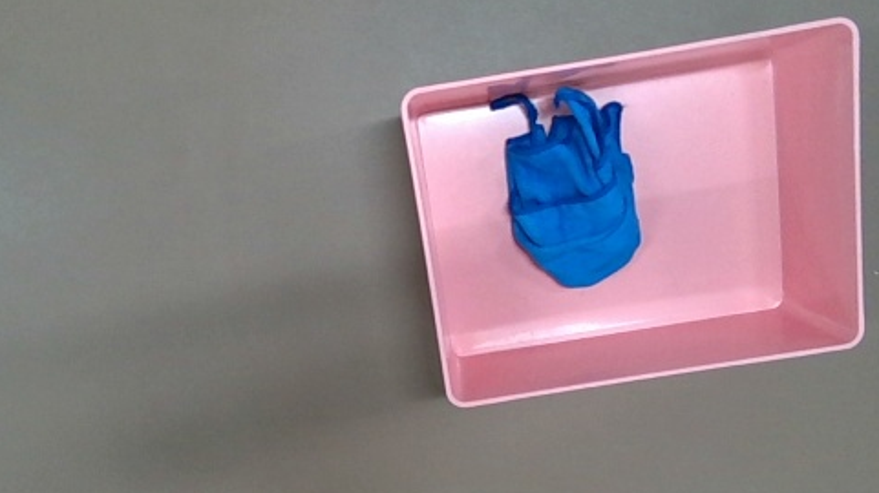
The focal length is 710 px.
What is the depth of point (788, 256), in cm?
60.7
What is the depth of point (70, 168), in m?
0.61
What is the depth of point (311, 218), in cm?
61.4
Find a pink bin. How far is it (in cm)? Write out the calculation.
Pixel: (741, 141)
Edges: (425, 249), (858, 180)
Size in pixels = √((858 - 425)² + (249 - 180)²) = 438 px
True size ≈ 33.2 cm
Distance = focal length · true size / size in pixels = 710 · 33.2 / 438 = 53.8 cm
